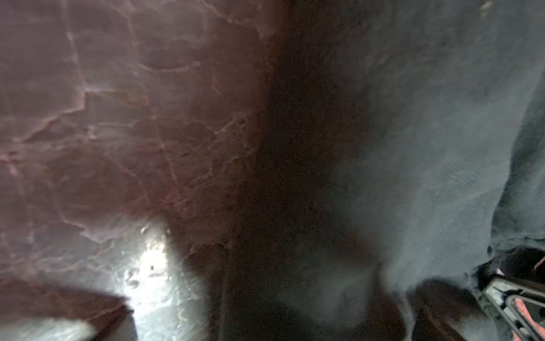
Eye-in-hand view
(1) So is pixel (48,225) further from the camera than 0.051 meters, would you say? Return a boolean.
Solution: true
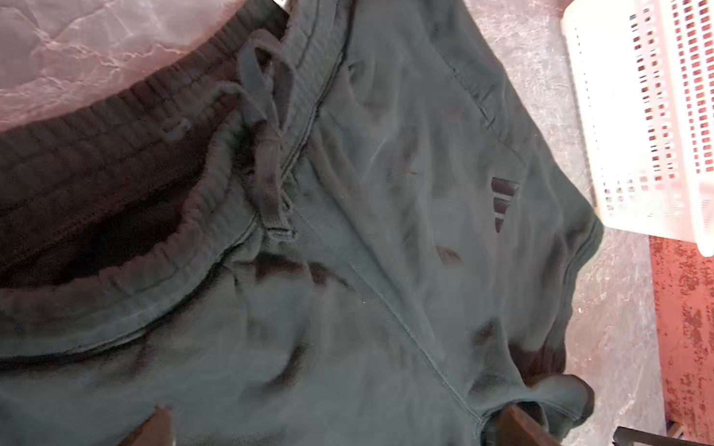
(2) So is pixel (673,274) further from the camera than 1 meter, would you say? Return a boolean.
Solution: false
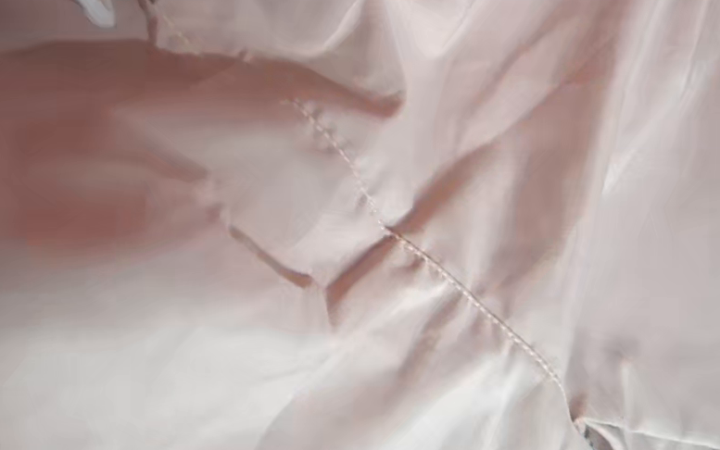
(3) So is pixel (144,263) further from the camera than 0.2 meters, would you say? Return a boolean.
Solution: false
